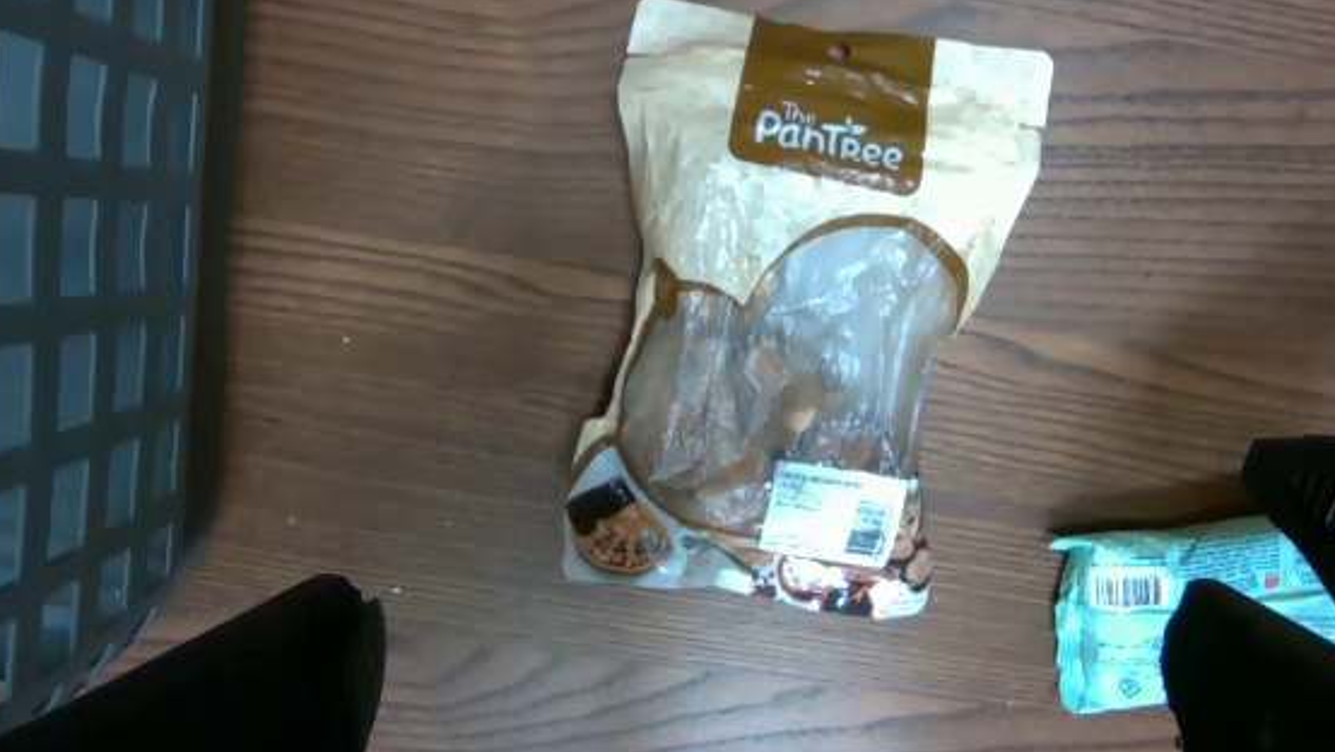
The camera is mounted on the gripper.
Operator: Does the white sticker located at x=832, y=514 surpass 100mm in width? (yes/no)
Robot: no
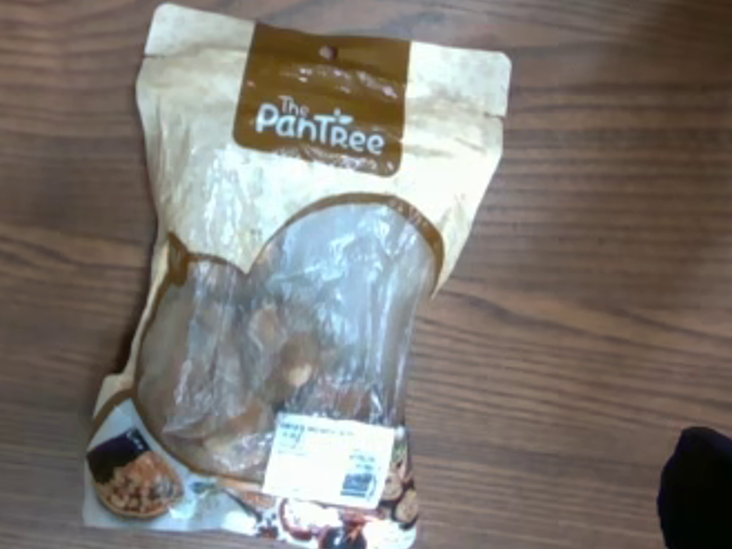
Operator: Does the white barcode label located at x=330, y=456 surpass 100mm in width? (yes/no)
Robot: no
